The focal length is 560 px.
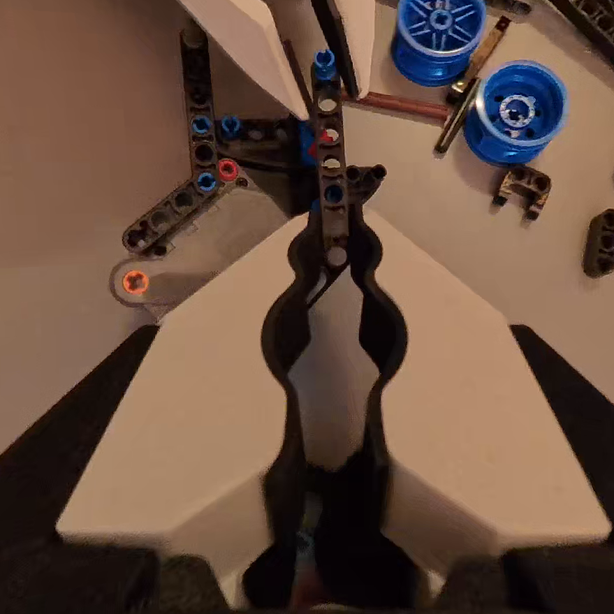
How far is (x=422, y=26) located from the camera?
0.608 ft

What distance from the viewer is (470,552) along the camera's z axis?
0.218 ft

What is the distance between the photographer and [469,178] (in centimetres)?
19.5

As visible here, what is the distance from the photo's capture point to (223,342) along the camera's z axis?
0.091 meters

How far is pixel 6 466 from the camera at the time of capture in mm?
74

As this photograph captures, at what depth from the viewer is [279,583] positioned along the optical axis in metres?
0.183

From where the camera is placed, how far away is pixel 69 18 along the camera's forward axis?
0.208m

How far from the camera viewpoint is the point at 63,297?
0.197 metres
